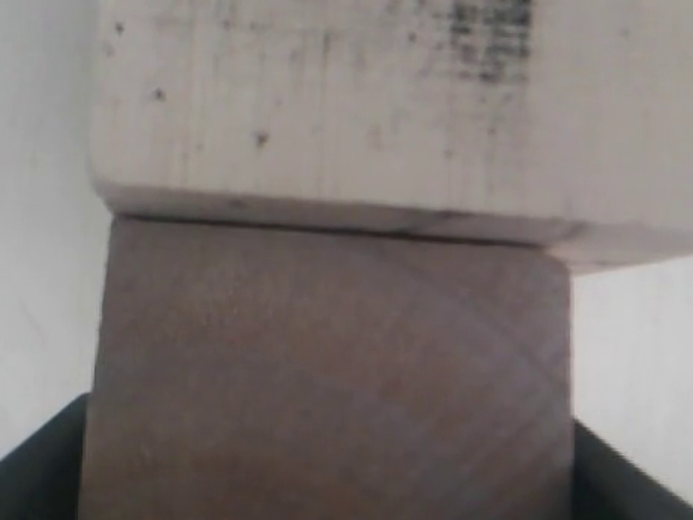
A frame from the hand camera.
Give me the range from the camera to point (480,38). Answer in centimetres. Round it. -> It's 8 cm away.
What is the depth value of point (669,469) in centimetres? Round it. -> Looks like 16 cm.
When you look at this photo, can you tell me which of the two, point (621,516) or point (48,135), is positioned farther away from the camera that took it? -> point (48,135)
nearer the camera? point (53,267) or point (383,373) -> That would be point (383,373).
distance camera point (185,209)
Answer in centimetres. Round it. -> Depth: 8 cm.
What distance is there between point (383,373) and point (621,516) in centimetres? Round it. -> It comes to 3 cm.
